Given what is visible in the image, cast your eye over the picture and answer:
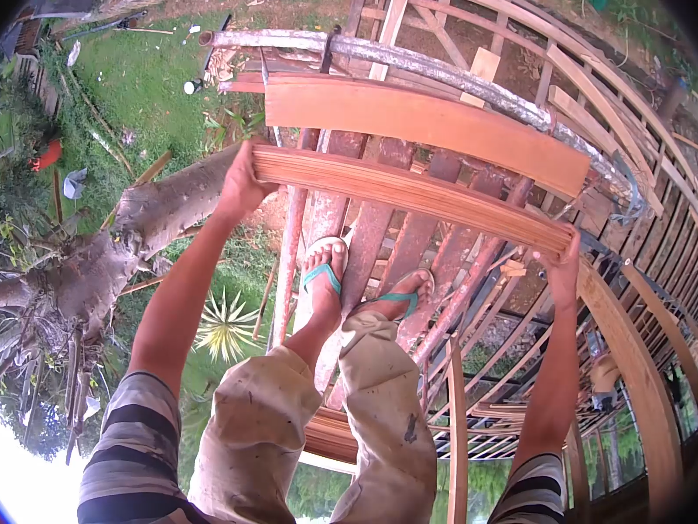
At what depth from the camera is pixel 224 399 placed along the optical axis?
0.324 m

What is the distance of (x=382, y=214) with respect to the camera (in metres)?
0.546

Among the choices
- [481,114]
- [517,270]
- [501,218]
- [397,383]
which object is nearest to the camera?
[481,114]

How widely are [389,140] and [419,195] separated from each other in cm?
14.3

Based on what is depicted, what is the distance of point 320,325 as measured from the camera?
578 millimetres

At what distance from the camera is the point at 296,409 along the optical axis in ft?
1.146

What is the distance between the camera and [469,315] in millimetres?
2139

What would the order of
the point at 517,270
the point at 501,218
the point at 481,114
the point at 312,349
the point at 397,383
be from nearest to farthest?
the point at 481,114 → the point at 501,218 → the point at 397,383 → the point at 312,349 → the point at 517,270

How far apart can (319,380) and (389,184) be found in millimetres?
761

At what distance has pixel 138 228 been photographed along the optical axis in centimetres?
98.5

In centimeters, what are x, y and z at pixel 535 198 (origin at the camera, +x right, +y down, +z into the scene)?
(167.5, -57.4, 193.3)

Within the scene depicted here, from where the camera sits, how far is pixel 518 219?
0.380m

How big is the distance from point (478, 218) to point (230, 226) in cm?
39.1

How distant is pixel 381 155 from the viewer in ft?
1.569

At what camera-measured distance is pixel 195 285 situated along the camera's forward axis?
31.2 cm

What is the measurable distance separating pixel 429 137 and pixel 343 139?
167 mm

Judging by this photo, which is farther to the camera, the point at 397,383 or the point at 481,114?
the point at 397,383

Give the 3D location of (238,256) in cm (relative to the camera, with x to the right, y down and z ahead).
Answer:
(-125.0, -7.0, 285.4)

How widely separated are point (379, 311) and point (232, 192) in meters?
0.397

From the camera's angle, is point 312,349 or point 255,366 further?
point 312,349

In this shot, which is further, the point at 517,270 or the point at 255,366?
the point at 517,270

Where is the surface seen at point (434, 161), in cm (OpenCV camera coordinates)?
(16.2, -18.9, 46.4)

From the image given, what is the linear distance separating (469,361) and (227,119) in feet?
12.575
